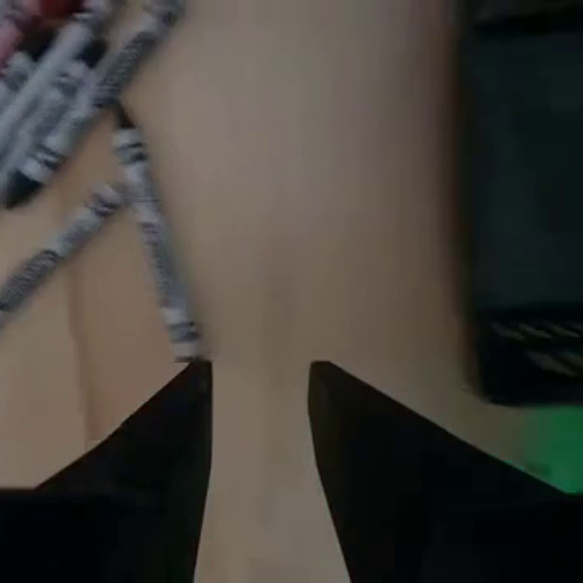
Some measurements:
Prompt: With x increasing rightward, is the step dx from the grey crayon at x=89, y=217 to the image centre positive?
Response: Yes.

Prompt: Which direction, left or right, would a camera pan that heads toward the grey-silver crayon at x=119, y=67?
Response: Left.

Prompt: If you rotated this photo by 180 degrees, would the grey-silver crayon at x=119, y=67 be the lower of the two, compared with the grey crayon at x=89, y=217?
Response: Yes.

